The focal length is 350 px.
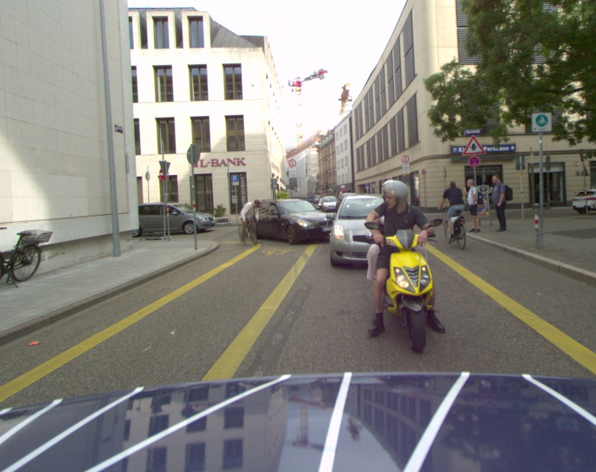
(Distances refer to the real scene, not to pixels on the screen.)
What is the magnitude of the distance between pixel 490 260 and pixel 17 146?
33.8 feet

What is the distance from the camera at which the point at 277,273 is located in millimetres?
7985

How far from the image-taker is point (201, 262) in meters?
10.3

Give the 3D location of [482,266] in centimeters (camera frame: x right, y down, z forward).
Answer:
(408, 69, 717)

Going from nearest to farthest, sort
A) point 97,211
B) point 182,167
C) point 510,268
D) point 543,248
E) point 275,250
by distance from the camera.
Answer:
point 510,268
point 543,248
point 97,211
point 275,250
point 182,167

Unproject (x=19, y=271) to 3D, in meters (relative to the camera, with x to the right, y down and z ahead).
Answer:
(-5.12, 0.61, 7.56)

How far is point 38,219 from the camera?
819cm

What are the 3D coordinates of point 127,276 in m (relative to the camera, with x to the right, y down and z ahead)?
(-3.67, 0.85, 8.55)

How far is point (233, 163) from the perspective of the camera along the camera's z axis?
25.2 m

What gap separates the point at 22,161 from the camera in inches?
305

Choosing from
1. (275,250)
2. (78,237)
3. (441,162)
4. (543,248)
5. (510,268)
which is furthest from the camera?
(441,162)

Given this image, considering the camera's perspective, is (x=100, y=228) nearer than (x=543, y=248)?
No

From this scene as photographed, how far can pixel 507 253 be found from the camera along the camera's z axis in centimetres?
799

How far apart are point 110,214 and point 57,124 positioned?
2559mm

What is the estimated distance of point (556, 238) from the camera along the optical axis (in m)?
8.75

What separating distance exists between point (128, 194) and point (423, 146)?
832 inches

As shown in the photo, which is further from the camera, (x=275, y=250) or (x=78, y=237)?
(x=275, y=250)

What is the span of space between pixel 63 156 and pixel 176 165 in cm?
1731

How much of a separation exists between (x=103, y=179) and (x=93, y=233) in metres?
1.52

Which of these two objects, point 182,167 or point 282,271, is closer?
point 282,271

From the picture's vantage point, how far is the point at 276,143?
107 feet

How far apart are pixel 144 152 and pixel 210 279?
20.6 metres

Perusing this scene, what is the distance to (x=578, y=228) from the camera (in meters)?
10.1
